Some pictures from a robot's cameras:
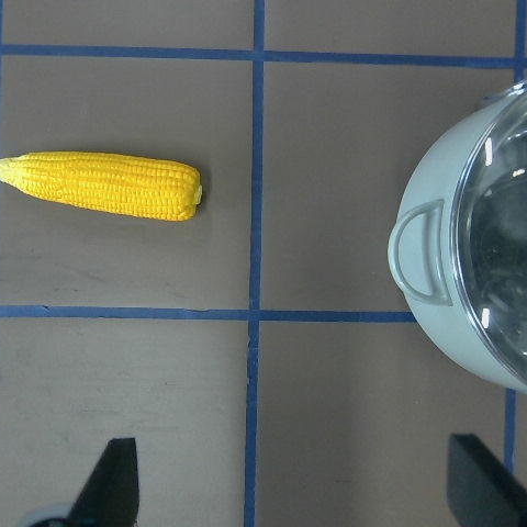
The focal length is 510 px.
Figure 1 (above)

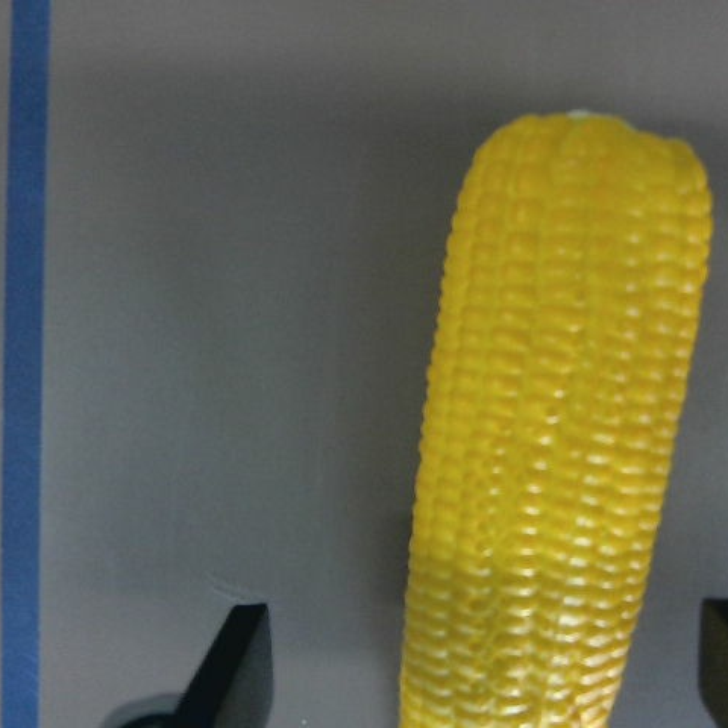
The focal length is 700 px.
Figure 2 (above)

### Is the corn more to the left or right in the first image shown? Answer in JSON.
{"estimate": "left"}

